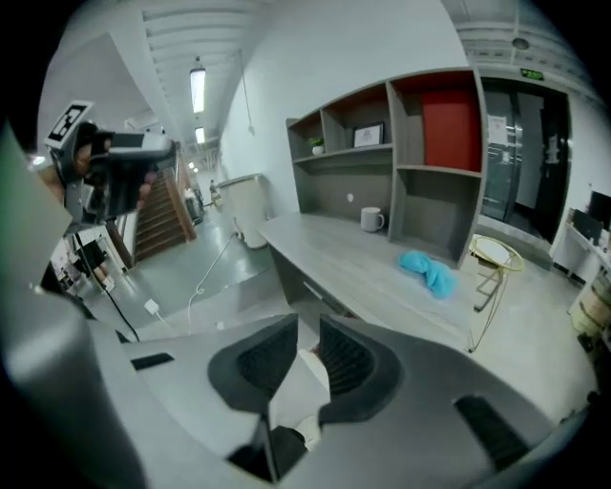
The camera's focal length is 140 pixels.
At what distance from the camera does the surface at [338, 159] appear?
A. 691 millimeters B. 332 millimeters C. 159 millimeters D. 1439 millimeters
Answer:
A
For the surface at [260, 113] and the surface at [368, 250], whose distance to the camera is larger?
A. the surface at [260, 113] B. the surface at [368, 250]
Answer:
A
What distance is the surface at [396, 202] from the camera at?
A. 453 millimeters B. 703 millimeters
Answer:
A
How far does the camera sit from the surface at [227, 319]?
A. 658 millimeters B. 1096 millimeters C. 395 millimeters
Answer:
B
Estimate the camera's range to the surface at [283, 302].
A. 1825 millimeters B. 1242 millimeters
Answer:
B
